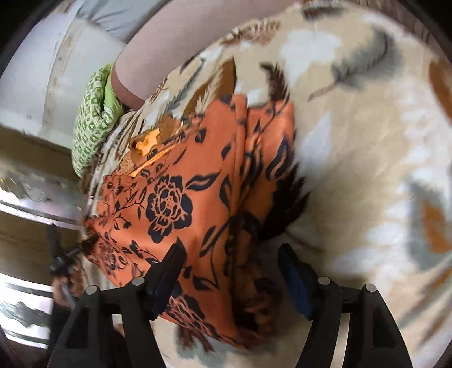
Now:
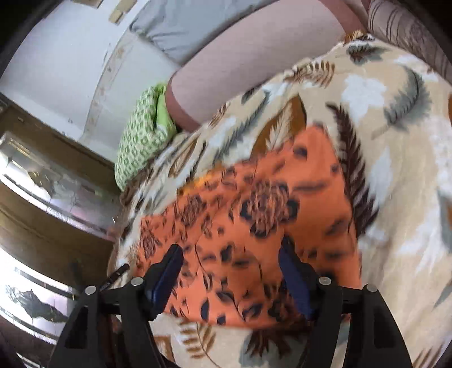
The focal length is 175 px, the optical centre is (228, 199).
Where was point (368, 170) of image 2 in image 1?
[299, 141]
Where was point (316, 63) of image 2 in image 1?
[263, 23]
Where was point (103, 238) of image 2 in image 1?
[72, 229]
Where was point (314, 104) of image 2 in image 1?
[248, 66]
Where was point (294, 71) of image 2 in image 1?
[234, 34]
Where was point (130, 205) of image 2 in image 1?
[88, 193]
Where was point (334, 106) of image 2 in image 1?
[270, 66]
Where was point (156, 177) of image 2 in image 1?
[106, 160]
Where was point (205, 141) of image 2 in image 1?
[143, 119]
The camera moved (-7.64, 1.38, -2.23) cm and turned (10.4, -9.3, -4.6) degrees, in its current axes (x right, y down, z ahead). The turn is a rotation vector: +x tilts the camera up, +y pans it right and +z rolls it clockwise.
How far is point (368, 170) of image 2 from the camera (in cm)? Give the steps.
Match in image 1: (299, 141)
Lens distortion: too large to triangulate
Estimated depth ≈ 15.1 cm
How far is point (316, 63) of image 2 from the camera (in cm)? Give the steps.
Match in image 1: (263, 23)
Lens distortion: too large to triangulate
Estimated depth ≈ 28.9 cm
